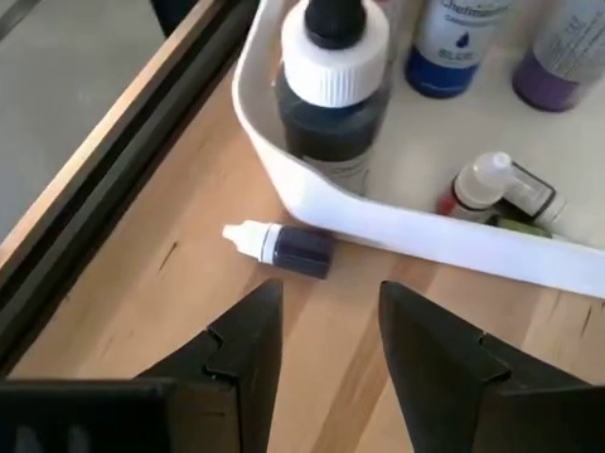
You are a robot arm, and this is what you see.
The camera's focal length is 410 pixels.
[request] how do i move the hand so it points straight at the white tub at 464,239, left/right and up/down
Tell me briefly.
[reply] Go 45 millimeters to the right and 5 millimeters up.
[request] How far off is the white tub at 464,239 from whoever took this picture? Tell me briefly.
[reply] I'd estimate 139 millimeters.
